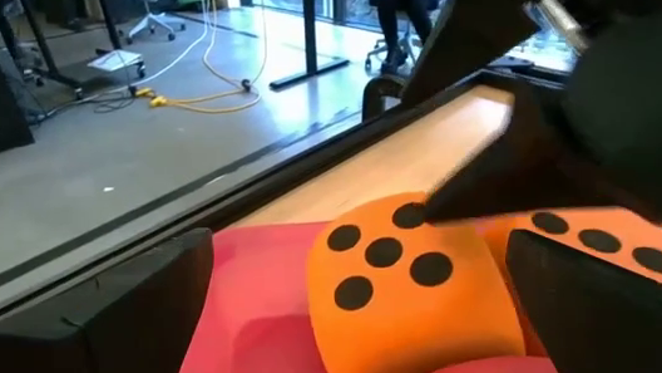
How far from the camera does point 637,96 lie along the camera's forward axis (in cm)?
10.1

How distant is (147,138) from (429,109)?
1.913 m

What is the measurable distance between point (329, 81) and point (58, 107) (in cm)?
168.7

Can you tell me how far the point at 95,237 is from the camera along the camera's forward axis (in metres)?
1.468

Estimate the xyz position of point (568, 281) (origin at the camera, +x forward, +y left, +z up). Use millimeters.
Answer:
(86, -49, -20)

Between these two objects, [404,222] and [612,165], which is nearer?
[612,165]

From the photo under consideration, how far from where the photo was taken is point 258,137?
210.7 centimetres

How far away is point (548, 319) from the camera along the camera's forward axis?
9.2 cm

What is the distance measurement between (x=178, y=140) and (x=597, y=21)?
7.058 feet

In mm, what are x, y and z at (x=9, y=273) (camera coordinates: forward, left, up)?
(1324, 1082, -291)

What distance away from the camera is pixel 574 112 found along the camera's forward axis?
0.114 m

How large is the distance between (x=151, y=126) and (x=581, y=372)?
7.912 feet

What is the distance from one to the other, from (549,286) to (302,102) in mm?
2452

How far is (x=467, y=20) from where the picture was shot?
8.42 inches

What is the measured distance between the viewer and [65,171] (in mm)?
1843

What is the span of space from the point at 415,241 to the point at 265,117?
7.151 ft

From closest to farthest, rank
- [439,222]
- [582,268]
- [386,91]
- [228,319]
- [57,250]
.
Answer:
[582,268] < [439,222] < [228,319] < [386,91] < [57,250]

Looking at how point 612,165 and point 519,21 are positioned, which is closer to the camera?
point 612,165

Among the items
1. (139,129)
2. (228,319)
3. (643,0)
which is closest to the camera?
(643,0)

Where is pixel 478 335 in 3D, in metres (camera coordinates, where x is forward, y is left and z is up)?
(0.164, -0.058, -0.059)

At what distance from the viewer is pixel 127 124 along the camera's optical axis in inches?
88.08

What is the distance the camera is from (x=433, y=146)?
0.483 meters

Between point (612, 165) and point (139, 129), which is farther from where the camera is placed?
point (139, 129)
